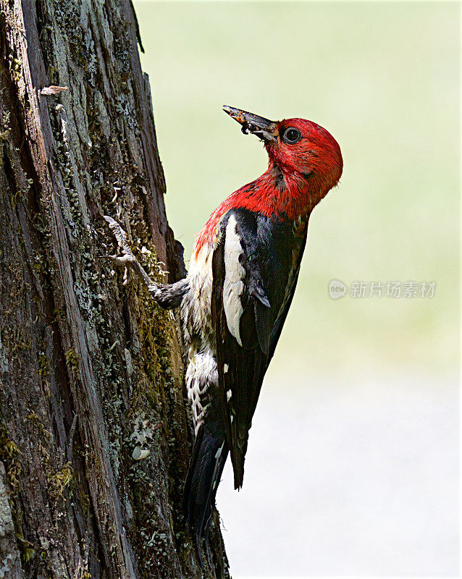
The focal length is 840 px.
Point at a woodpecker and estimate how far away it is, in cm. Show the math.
Location: (243, 294)
Endpoints: (196, 540), (290, 120)
Span in pixels = sqrt((290 - 196)^2 + (540 - 120)^2) = 430 px
Actual span ≈ 18.5 cm
Distance from the camera = focal length * actual span / span in pixels = 840 * 18.5 / 430 = 36.1 cm
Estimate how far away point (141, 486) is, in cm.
30.9
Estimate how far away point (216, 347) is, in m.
0.356
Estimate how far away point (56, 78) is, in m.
0.310
